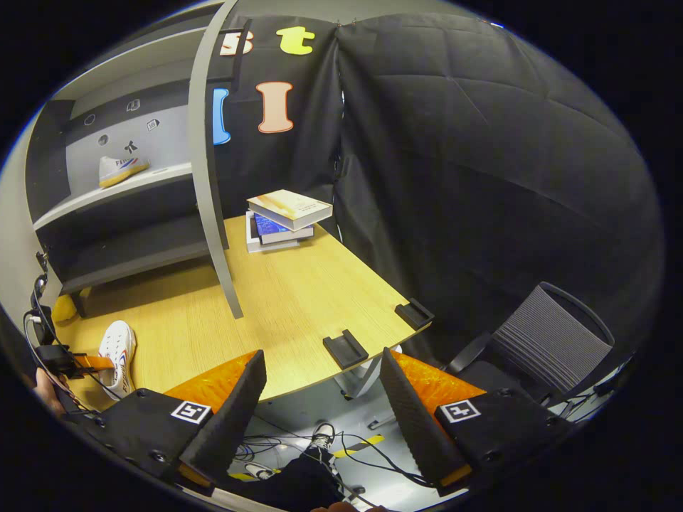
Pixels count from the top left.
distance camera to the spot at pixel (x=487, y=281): 63.0 centimeters.
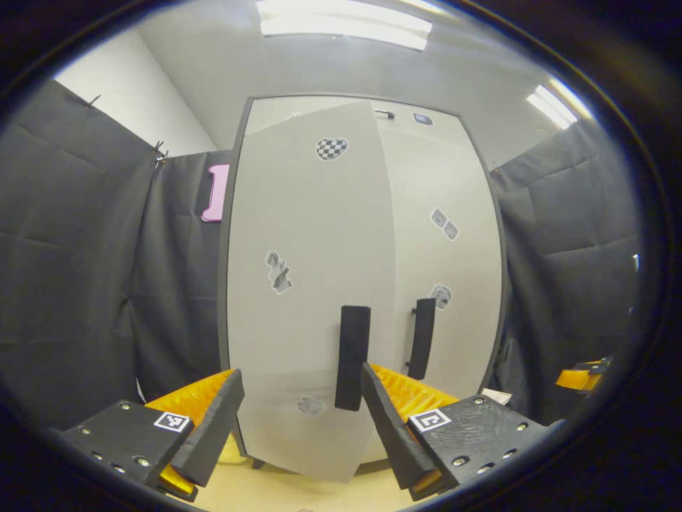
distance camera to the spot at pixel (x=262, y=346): 30.5 centimeters.
